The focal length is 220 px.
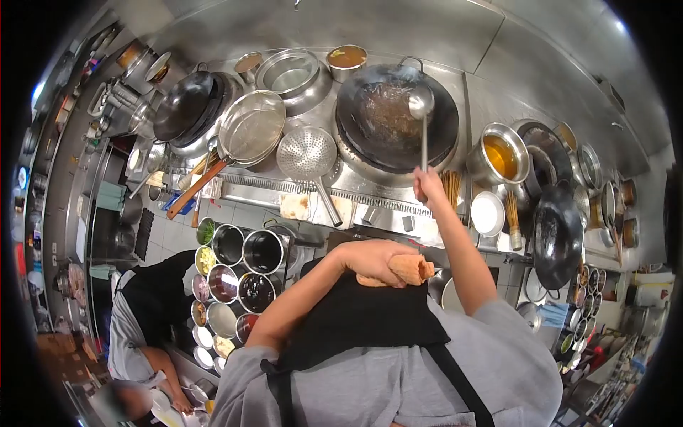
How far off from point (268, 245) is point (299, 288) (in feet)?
1.780

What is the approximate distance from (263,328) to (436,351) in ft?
0.970

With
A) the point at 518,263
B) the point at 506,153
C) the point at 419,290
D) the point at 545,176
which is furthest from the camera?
the point at 518,263

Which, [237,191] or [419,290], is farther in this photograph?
[237,191]

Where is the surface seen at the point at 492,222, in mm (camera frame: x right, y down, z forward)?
(574, 15, 729)

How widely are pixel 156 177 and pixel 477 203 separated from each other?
5.468ft

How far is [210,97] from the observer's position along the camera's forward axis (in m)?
0.823

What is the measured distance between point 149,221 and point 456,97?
3.042m

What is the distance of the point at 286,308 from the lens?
35.5 centimetres

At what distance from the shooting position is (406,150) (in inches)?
29.12

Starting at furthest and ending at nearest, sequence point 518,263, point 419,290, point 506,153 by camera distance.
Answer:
point 518,263 → point 506,153 → point 419,290

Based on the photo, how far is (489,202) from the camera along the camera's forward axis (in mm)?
725

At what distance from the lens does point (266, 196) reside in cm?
89.0

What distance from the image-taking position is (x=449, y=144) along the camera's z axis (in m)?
0.759

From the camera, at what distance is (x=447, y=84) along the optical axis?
92.5cm

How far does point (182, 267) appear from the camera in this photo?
1.688m

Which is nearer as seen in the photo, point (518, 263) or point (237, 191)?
point (237, 191)

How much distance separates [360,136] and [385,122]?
171mm

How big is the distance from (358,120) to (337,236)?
3.337ft

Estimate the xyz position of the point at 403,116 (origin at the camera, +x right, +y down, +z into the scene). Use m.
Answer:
(0.225, -0.405, 0.788)

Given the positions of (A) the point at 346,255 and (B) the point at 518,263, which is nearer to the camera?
(A) the point at 346,255

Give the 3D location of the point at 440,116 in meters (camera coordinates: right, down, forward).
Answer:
(0.363, -0.396, 0.730)

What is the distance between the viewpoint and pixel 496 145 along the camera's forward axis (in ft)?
2.283
